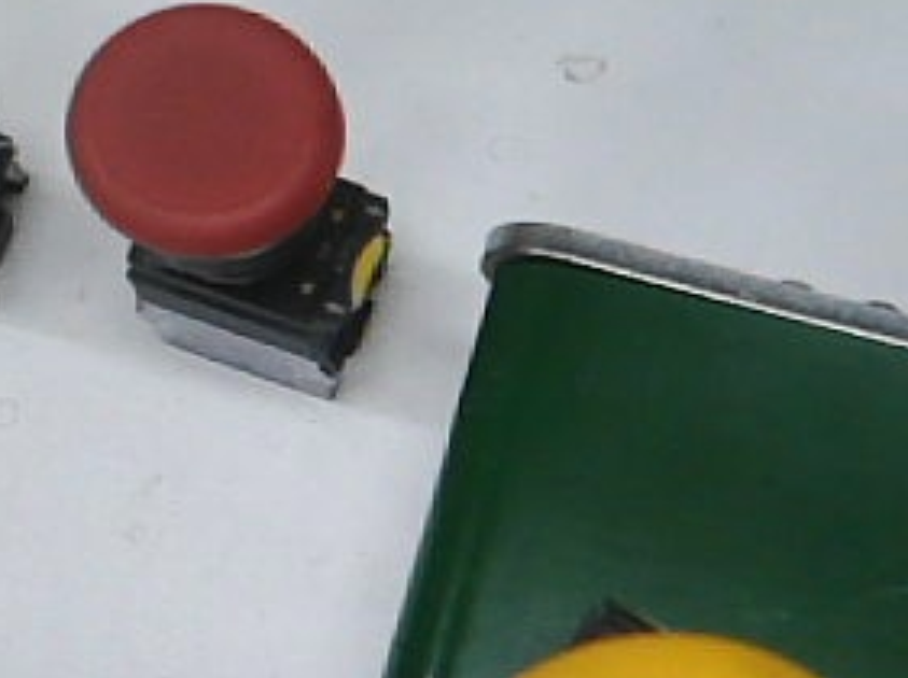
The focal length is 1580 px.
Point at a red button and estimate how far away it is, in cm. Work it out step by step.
Pixel: (205, 127)
Endpoints: (69, 130), (344, 130)
Size in pixels = 344 − 69 = 275 px
Actual size ≈ 3.7 cm
Distance from the camera = focal length × actual size / size in pixels = 1580 × 3.7 / 275 = 21.3 cm
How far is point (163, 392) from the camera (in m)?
0.29
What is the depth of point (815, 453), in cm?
22.6
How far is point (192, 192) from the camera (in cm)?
22.1
